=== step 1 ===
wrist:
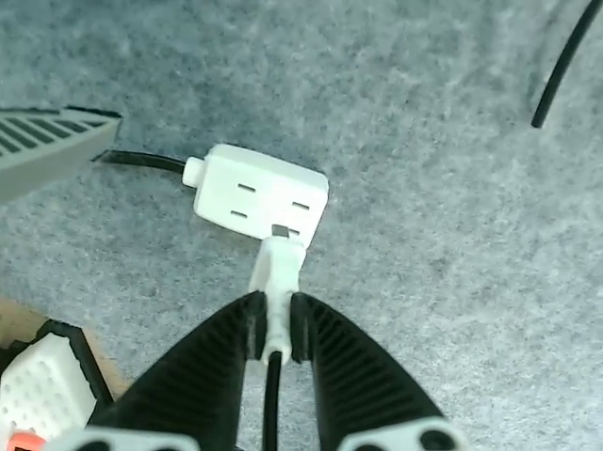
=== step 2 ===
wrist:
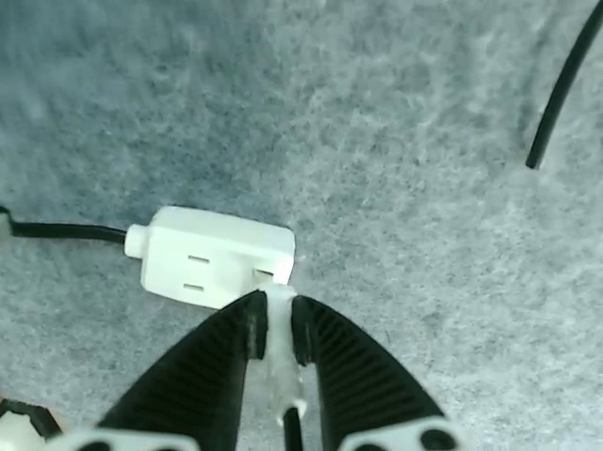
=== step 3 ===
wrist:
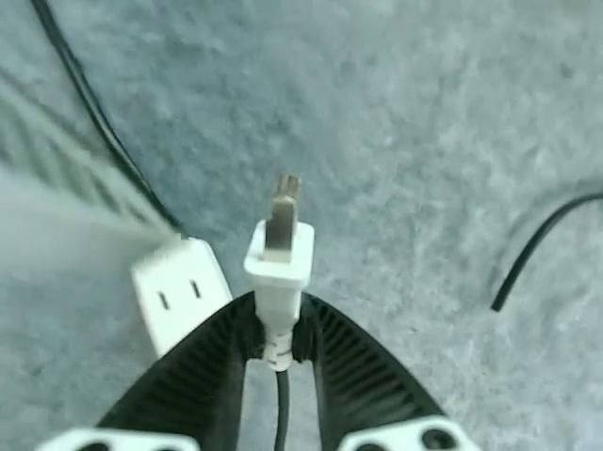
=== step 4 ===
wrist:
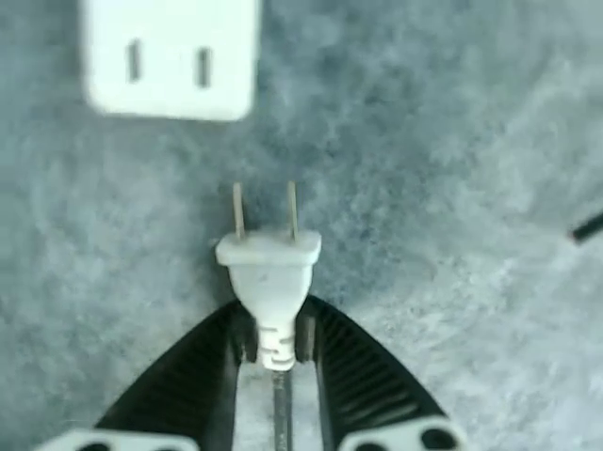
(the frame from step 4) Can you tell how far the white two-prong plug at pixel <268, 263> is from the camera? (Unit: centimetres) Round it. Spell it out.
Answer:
Eleven centimetres.
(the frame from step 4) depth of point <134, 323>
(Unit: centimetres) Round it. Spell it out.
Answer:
Thirteen centimetres.
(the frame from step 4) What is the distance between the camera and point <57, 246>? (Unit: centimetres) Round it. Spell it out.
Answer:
Twelve centimetres.
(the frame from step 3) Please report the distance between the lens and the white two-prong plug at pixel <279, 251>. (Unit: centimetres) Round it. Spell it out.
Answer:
Nine centimetres.
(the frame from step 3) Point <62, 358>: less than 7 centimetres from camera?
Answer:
No.
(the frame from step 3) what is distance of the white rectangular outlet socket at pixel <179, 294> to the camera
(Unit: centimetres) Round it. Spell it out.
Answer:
Fifteen centimetres.
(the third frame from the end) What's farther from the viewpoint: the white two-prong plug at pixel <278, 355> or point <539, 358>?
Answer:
Point <539, 358>.
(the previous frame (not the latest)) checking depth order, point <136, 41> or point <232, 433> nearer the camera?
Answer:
Point <232, 433>.
